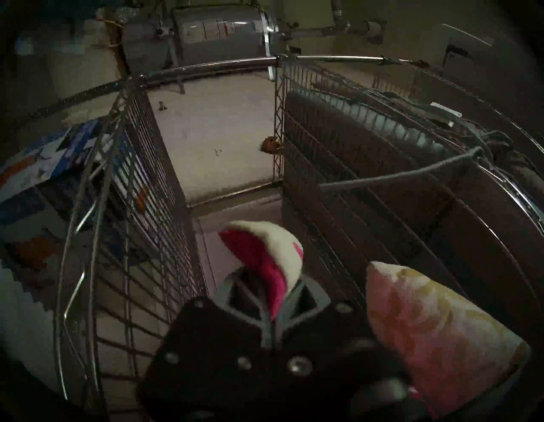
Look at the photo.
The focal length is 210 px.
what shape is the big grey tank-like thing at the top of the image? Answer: Cylindrical, lying on its side
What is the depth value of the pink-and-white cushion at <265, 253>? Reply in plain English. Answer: It's 9.4 centimeters away.
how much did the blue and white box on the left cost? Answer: Can't tell, no price visible
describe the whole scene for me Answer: A dark gripper is holding a small pink and white item over a gap between wire-mesh sides. A pale patterned piece with pink on it sits at the lower right, and a blue and white printed box is on the left. The area is dimly lit, with a grey cylindrical object on the floor at the back.
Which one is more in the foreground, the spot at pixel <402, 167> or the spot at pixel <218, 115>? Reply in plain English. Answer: The spot at pixel <402, 167>, I think.
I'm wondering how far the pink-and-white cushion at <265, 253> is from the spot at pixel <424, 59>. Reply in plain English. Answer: I'd say 247.5 centimeters.
